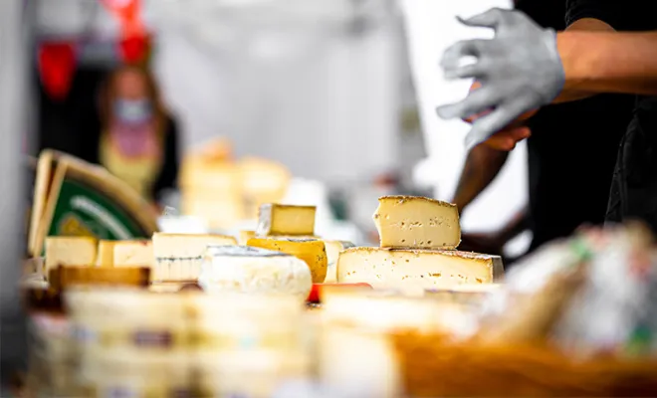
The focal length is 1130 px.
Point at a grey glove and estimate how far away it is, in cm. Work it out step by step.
Location: (504, 72)
Endpoints: (466, 145), (538, 25)
Size in the image = √((538 − 466)² + (145 − 25)²) = 140 px
Physical size ≈ 15.3 cm
Depth = focal length × physical size / size in the image = 1130 × 15.3 / 140 = 123.5 cm
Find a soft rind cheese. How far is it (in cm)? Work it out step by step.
Location: (417, 269)
Endpoints: (337, 267), (503, 269)
Size in the image = √((503 − 337)² + (269 − 267)²) = 166 px
Physical size ≈ 21.3 cm
Depth = focal length × physical size / size in the image = 1130 × 21.3 / 166 = 145.0 cm
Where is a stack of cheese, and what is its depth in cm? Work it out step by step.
Location: (417, 250)
Endpoints: (345, 250), (501, 260)
Size in the image = √((501 − 345)² + (260 − 250)²) = 156 px
Physical size ≈ 20.4 cm
Depth = focal length × physical size / size in the image = 1130 × 20.4 / 156 = 147.8 cm
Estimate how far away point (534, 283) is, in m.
0.988
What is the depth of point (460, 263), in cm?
143.4
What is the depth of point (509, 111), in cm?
125.9
